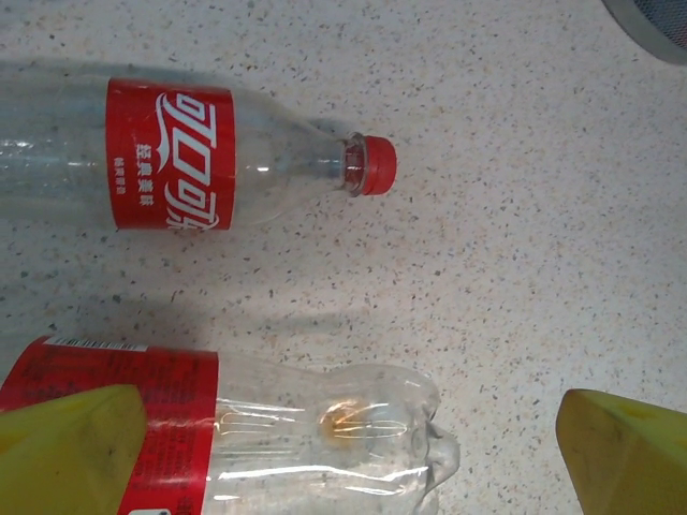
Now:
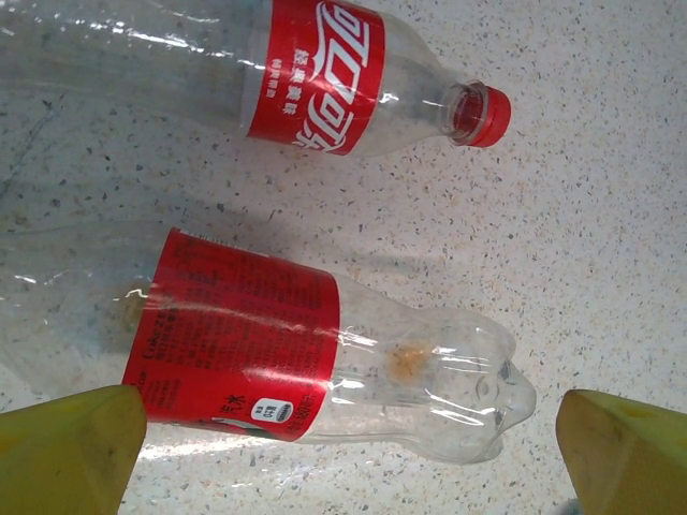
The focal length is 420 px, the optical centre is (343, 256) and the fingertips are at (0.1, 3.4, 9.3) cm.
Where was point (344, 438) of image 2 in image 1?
out of view
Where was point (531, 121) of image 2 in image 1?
[441, 155]
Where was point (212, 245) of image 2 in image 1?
[77, 351]
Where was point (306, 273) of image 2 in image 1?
[185, 360]
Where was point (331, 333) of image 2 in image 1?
[205, 424]
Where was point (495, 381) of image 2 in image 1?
[425, 435]
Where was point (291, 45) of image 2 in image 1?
[131, 142]
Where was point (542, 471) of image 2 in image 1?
[516, 512]
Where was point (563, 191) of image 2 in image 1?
[487, 217]
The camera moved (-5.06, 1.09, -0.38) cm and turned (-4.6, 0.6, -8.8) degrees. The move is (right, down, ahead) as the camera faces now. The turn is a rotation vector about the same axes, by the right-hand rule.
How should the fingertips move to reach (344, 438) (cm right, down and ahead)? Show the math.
In image 1: out of view, so can't triangulate
Depth ≈ 21.9 cm
Right of the camera = (x - centre x) × depth / focal length = (344 - 343) × 21.9 / 420 = 0.1 cm
Down from the camera = (y - centre y) × depth / focal length = (438 - 256) × 21.9 / 420 = 9.5 cm
Offset = (right, down, depth) - fingertips = (0.1, 9.5, 21.9) - (0.1, 3.4, 9.3) = (0.0, 6.1, 12.6) cm
Is that point where the fingertips would close? no
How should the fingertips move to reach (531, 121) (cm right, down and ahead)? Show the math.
In image 1: (441, 155)
Lens distortion: small
With the camera's turn undone = (441, 155) rotated by (4.6, -0.6, 8.8) degrees = (456, 135)
Disparity in x = 456 - 531 = -75 px
Pixels from centre = 456 - 343 = 113 px
Depth = (focal length × move right - pixels from centre × move ahead) / disparity = (420 × (-5.06) - 113 × (-0.38)) / (-75) = (-2125.2 - (-42.94)) / (-75) = -2082.26 / (-75) = 27.8 cm
Right of the camera ≈ 12.7 cm
Down from the camera ≈ -9.1 cm
Offset = (right, down, depth) - fingertips = (12.7, -9.1, 27.8) - (0.1, 3.4, 9.3) = (12.6, -12.5, 18.5) cm
Is that point where the fingertips would close? no
